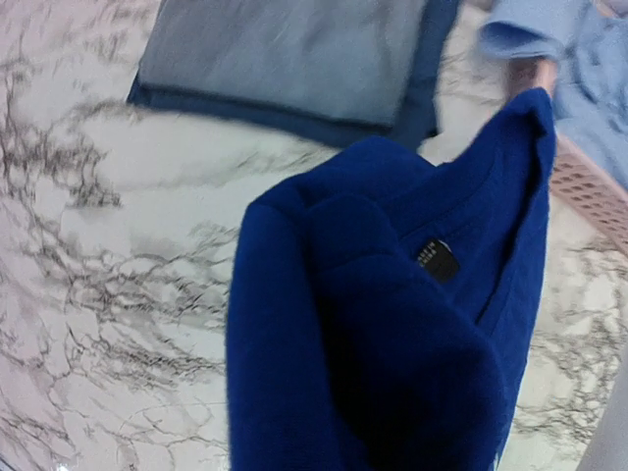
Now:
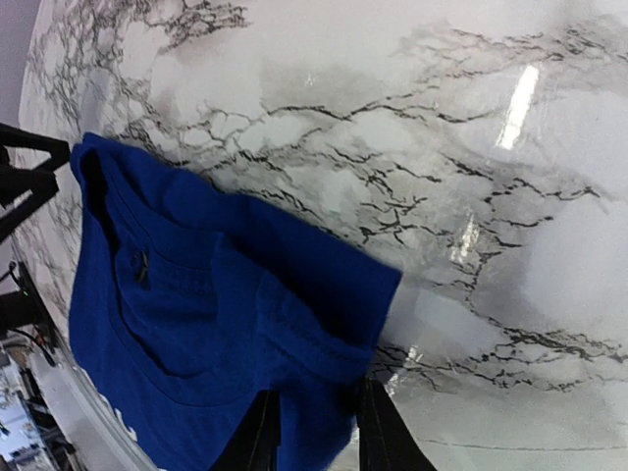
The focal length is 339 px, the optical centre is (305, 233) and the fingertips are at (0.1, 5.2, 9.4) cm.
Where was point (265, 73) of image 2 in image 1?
[132, 236]
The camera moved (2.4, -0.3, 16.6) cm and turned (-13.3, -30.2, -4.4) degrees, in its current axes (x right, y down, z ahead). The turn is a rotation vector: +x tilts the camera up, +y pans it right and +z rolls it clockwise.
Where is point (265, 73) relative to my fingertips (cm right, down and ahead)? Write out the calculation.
In image 1: (132, 236)
Lens distortion: too large to triangulate
Estimated depth ≈ 13.0 cm
Right of the camera ≈ -1.7 cm
Down from the camera ≈ -6.7 cm
From the fingertips = (right, down, depth) - fingertips = (-1.7, -6.7, 13.0) - (0.1, 5.2, 9.4) = (-1.8, -11.9, 3.6) cm
Would the fingertips close on that exact spot? no
